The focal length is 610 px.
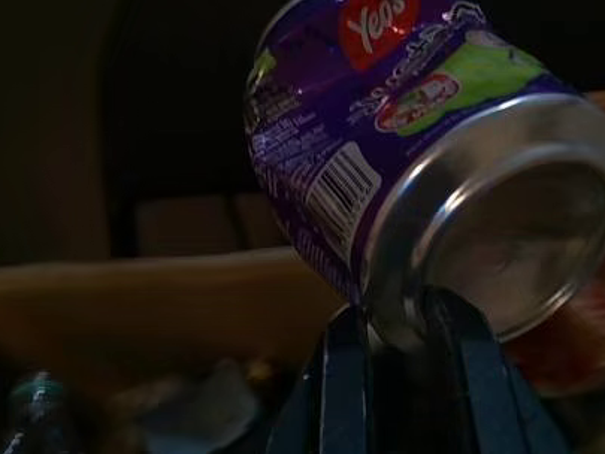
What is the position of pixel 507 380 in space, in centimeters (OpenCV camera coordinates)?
(2.7, 2.0, 7.9)

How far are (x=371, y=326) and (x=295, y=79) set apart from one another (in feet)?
0.215

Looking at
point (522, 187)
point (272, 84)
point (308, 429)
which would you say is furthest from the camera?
point (272, 84)

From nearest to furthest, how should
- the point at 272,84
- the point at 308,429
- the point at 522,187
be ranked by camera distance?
the point at 308,429, the point at 522,187, the point at 272,84

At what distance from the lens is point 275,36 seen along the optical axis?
161mm

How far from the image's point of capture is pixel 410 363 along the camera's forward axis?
99mm

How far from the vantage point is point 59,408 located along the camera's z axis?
0.364 metres

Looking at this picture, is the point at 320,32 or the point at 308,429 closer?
the point at 308,429

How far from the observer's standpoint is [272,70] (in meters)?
0.147

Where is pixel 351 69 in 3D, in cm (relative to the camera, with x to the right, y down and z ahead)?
(1.0, -3.3, 12.9)

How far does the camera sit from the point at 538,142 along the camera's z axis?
0.327 feet

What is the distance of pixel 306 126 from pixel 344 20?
25 millimetres

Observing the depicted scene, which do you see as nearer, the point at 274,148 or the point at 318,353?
the point at 318,353

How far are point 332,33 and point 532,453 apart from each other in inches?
3.81

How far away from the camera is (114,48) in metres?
0.383

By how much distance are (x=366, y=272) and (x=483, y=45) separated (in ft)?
0.166

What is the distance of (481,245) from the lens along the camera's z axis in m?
0.114

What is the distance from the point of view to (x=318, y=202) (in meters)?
0.119

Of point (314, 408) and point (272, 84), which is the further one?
point (272, 84)

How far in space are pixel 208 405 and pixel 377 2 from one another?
11.33 inches

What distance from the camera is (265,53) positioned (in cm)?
15.8

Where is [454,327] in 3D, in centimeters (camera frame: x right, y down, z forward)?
(2.2, 1.5, 8.7)
